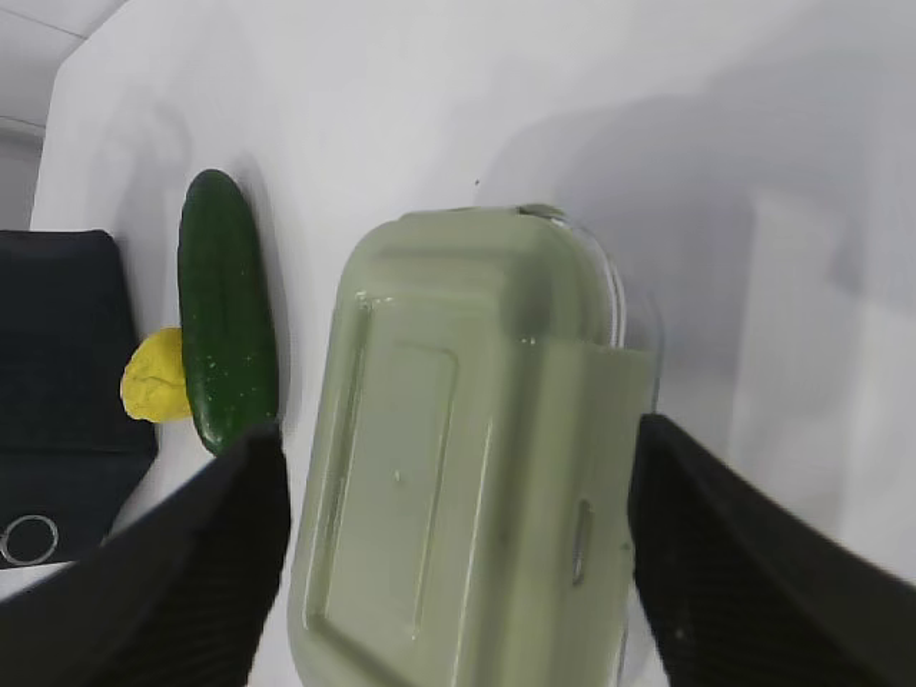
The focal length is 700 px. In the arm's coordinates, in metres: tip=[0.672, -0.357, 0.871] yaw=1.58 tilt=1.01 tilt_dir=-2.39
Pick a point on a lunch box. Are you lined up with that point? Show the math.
Lunch box: pixel (473, 458)
Spot straight below the gripper: (595, 469)
Gap right in the image: about -0.024 m
Gap up in the image: about 0.003 m
Image right, in the arm's axes = (cos(yaw), sin(yaw)) = (cos(1.58), sin(1.58)) = (-0.009, 1.000)
Image up, in the arm's axes = (-sin(yaw), cos(yaw)) = (-1.000, -0.009)
Move = gap right * image right + gap up * image up = -0.024 * (-0.009, 1.000) + 0.003 * (-1.000, -0.009) = (-0.003, -0.024) m
Target = tip + move = (0.672, -0.357) + (-0.003, -0.024) = (0.669, -0.381) m
Distance to move = sqrt((-0.003)^2 + (-0.024)^2) = 0.024 m
Lined up (within 0.02 m)? 0.024 >= 0.02, so no
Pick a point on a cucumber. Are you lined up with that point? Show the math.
Cucumber: pixel (226, 329)
Spot straight below the gripper: (595, 469)
Gap right in the image: about -0.232 m
Gap up in the image: about 0.075 m
Image right, in the arm's axes = (cos(yaw), sin(yaw)) = (cos(1.58), sin(1.58)) = (-0.009, 1.000)
Image up, in the arm's axes = (-sin(yaw), cos(yaw)) = (-1.000, -0.009)
Move = gap right * image right + gap up * image up = -0.232 * (-0.009, 1.000) + 0.075 * (-1.000, -0.009) = (-0.073, -0.233) m
Target = tip + move = (0.672, -0.357) + (-0.073, -0.233) = (0.599, -0.590) m
Distance to move = sqrt((-0.073)^2 + (-0.233)^2) = 0.244 m
Lined up (within 0.02 m)? 0.244 >= 0.02, so no
